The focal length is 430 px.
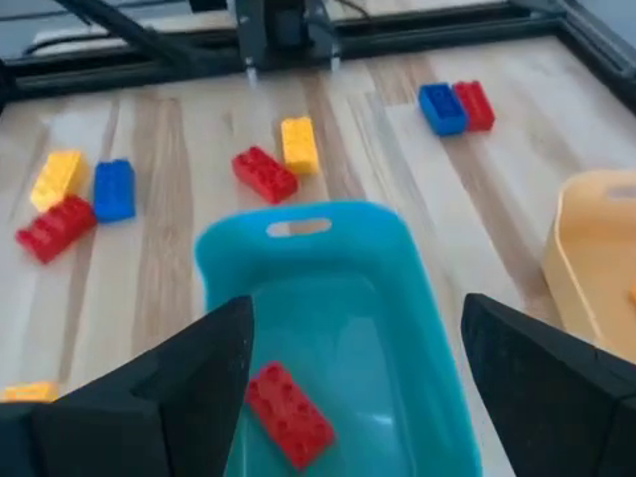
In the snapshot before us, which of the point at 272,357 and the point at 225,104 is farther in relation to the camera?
the point at 225,104

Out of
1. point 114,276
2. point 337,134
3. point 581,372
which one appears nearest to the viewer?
point 581,372

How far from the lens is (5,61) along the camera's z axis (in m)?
0.536

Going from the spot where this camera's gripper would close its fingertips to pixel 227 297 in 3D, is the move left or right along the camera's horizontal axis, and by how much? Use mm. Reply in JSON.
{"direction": "left", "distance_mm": 78}

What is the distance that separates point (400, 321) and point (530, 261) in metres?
0.140

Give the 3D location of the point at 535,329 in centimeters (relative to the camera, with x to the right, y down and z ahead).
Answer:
(4.3, 1.8, 8.4)

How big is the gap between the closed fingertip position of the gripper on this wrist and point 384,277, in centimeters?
22.1

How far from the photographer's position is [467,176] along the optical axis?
0.425 meters

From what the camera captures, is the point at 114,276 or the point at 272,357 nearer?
the point at 272,357

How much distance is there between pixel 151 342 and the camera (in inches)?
12.98

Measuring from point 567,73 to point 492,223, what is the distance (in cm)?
28.0

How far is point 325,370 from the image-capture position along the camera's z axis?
30.9 cm

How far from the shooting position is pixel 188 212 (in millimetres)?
408

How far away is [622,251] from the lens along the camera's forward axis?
0.358 metres

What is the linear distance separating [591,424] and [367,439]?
24.2cm

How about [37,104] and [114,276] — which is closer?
[114,276]

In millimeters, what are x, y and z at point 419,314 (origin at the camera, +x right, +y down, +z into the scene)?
(64, 48, 269)

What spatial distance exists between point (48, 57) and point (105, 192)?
28.2 cm

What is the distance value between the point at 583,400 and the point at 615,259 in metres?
0.361

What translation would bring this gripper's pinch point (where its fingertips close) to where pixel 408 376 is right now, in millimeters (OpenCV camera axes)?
(51, 76, 182)

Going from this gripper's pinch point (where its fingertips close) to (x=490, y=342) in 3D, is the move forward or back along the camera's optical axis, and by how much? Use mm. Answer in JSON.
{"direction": "back", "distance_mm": 19}

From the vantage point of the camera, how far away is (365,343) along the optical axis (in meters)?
0.319

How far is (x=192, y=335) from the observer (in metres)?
0.079

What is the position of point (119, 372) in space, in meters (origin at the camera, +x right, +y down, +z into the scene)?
(-0.031, 0.021, 0.066)

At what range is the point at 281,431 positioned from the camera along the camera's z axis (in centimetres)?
27.1

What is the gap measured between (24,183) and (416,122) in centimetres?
42.2

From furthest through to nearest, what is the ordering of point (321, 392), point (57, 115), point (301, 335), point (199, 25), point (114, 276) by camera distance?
point (199, 25) > point (57, 115) > point (114, 276) > point (301, 335) > point (321, 392)
